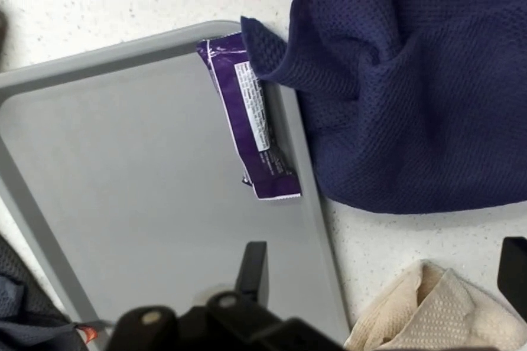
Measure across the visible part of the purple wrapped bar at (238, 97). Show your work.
True size ≈ 14.5 cm
Edges: (215, 38), (277, 198)
Size in the image = √((277 − 215)² + (198 − 38)²) = 172 px
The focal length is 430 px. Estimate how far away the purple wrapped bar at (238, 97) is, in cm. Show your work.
Distance = focal length × true size ÷ size in the image = 430 × 14.5 ÷ 172 = 36.2 cm
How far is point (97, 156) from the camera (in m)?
0.407
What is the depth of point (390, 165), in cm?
34.2
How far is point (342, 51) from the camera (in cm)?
33.5
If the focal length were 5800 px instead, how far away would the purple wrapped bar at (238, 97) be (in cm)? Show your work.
Distance = focal length × true size ÷ size in the image = 5800 × 14.5 ÷ 172 = 489.0 cm
